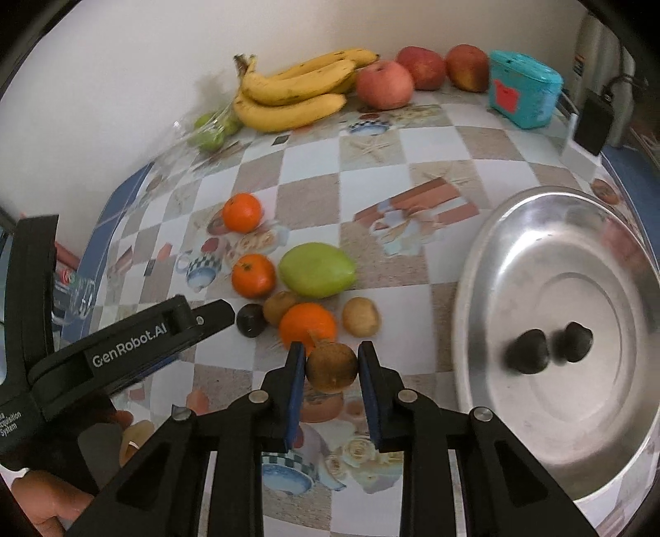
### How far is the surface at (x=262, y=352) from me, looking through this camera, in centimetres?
19 cm.

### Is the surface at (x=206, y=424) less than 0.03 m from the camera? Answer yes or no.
No.

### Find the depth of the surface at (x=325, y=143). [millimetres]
258 mm.

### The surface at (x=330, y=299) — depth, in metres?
0.19 m.

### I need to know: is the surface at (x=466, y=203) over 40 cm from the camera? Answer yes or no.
No.

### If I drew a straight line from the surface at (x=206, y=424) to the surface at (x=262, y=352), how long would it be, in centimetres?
12 cm.

